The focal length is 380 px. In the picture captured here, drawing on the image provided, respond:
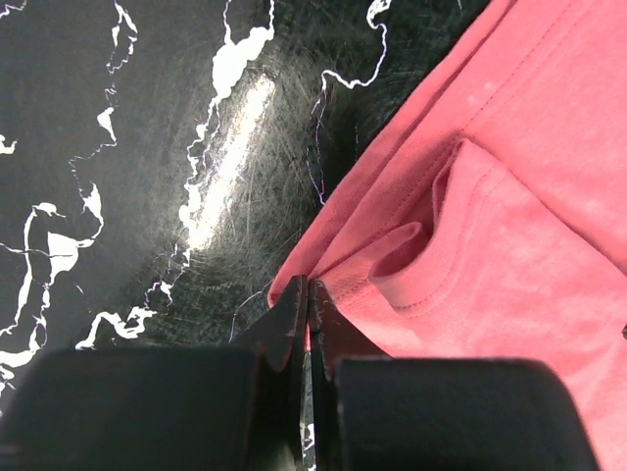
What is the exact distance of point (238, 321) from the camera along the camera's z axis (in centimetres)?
17.4

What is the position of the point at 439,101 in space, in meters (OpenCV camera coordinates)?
(0.042, -0.047, 0.129)

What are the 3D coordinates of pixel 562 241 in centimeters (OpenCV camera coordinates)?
(9.4, 0.1, 14.3)

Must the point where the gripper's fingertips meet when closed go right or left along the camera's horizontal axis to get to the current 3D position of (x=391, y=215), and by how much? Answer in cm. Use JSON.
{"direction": "right", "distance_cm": 3.1}

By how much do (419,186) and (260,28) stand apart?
7.7 cm

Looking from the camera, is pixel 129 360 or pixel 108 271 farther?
pixel 108 271

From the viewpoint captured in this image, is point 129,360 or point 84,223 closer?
point 129,360

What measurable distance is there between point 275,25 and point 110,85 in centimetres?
6.3

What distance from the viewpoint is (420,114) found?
132mm

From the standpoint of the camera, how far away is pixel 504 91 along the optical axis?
12.8 centimetres

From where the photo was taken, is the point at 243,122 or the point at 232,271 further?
the point at 232,271

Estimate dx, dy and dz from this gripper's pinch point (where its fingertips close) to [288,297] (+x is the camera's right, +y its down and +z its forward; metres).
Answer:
(-0.006, -0.001, -0.031)

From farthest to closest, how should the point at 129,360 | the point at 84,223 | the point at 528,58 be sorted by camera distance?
the point at 84,223 → the point at 528,58 → the point at 129,360

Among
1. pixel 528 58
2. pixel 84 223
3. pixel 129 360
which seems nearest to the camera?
pixel 129 360

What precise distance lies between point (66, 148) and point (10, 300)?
0.083m

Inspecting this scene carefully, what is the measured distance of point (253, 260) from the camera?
16.0 cm

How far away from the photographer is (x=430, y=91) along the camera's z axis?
5.10 inches

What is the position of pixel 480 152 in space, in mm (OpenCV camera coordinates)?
(57, -30, 130)

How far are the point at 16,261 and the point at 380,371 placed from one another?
189 mm

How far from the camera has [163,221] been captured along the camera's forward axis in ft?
0.508

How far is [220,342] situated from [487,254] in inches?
4.82

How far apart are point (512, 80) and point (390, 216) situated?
0.199ft

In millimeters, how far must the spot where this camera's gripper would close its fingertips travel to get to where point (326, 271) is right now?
10

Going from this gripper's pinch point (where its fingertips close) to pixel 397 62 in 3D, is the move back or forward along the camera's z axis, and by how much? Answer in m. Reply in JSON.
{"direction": "back", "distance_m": 0.021}

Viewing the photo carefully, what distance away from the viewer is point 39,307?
17.4 centimetres

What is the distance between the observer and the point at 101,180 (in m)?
0.149

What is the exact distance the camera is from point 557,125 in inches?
5.21
